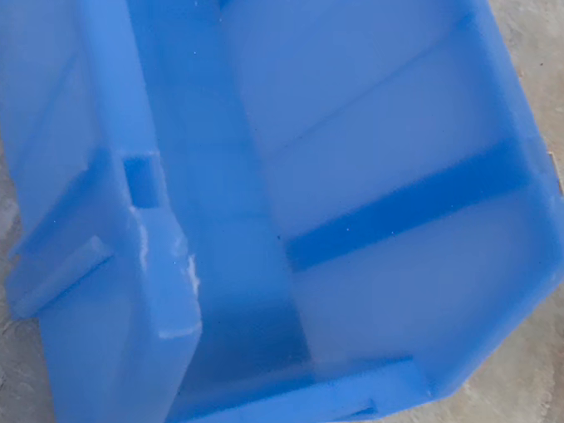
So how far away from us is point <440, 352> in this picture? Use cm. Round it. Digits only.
23
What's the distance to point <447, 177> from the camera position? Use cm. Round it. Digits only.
23
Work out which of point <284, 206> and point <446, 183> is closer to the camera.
point <446, 183>
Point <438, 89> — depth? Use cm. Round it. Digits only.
23
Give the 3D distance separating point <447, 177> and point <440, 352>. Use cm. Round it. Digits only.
6
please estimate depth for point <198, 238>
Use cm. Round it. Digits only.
25
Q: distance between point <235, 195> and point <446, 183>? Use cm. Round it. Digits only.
9
